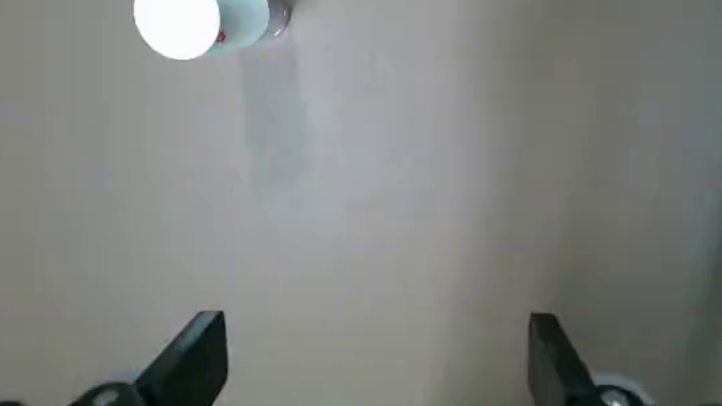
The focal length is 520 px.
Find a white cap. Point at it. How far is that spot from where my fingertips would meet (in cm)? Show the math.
Where the fingertips would meet: pixel (381, 320), depth ≈ 15.6 cm
White cap: pixel (177, 12), depth ≈ 34.4 cm
Ahead = object depth - fingertip depth = 34.4 - 15.6 = 18.8 cm
Right of the fingertips ≈ -14.7 cm
Down from the fingertips ≈ -14.5 cm
Distance = √(ahead² + right² + down²) = √(18.8² + (-14.7)² + (-14.5)²) = 27.9 cm
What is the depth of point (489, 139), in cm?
54.3
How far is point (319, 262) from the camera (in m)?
0.59
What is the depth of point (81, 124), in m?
0.56
